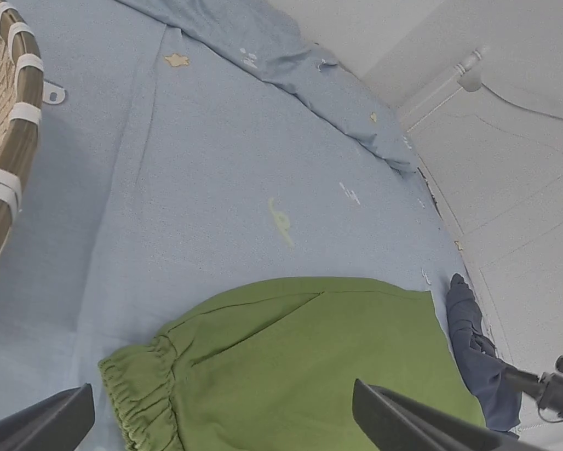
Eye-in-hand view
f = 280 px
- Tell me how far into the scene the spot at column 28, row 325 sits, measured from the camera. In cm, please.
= 8.8
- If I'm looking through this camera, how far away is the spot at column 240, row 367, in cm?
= 14.6
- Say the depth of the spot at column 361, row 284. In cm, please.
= 29.6
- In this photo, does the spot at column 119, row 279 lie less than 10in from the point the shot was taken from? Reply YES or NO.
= YES
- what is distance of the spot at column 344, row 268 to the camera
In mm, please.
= 309
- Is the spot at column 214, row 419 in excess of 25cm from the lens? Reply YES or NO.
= NO
